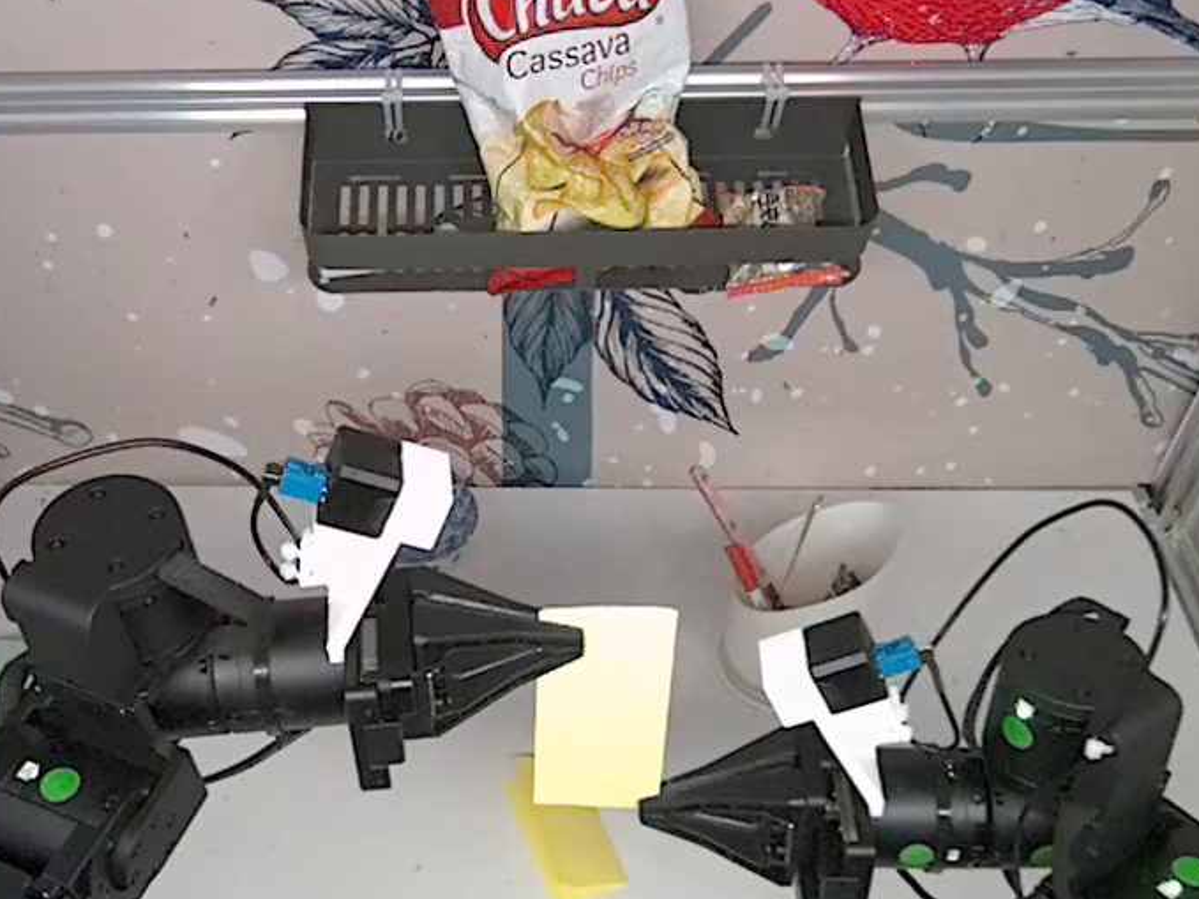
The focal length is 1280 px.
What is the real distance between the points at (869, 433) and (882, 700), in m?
0.762
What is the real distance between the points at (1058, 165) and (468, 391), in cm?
53.5
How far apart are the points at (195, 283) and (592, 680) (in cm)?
68.4
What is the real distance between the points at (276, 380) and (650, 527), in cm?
38.0
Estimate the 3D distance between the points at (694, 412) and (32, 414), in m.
0.628
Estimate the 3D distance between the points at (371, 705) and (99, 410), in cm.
80.3
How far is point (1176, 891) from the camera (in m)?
0.534
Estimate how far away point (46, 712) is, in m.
0.539
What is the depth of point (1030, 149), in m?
1.033
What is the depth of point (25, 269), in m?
1.096
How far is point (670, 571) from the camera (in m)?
1.156
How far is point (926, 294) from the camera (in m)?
1.142
